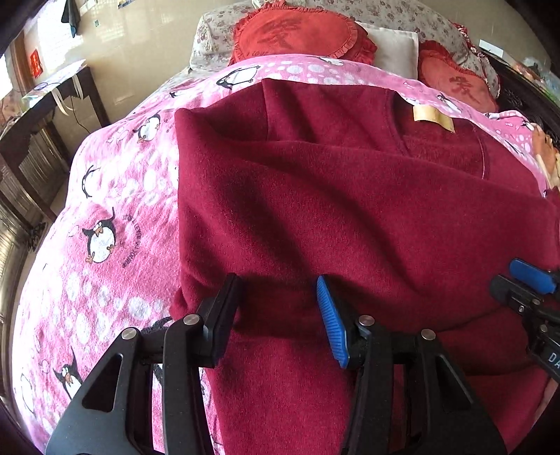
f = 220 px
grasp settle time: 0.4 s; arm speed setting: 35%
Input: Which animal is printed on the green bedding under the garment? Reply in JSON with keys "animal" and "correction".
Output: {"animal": "penguin", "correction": "The bedding is pink and white, not green."}
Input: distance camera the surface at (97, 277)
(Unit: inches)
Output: 4.9
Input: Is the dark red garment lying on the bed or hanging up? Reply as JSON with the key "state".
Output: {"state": "lying on the bed"}
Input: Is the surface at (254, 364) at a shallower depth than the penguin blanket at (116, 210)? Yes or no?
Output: yes
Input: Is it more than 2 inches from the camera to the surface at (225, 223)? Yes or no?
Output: yes
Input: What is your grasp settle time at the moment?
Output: My grasp settle time is 0.4 s.
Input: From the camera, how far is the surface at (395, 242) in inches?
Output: 4.5
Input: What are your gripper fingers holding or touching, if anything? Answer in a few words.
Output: The dark red fabric
